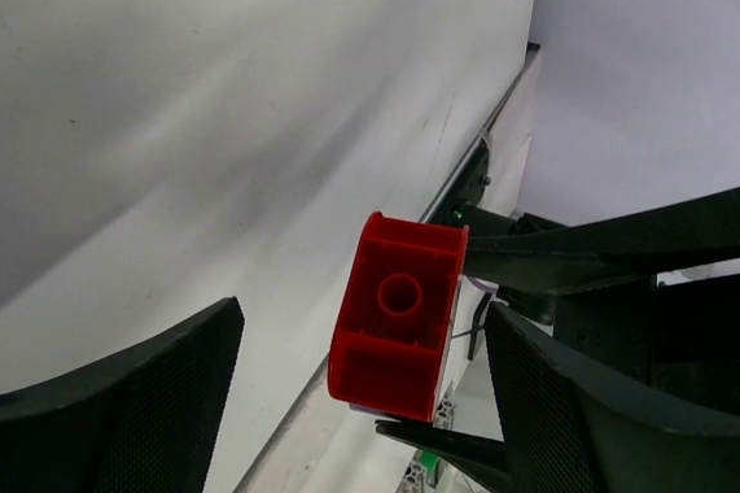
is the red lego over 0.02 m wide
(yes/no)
yes
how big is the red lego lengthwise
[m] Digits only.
0.056
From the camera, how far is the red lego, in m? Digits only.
0.146
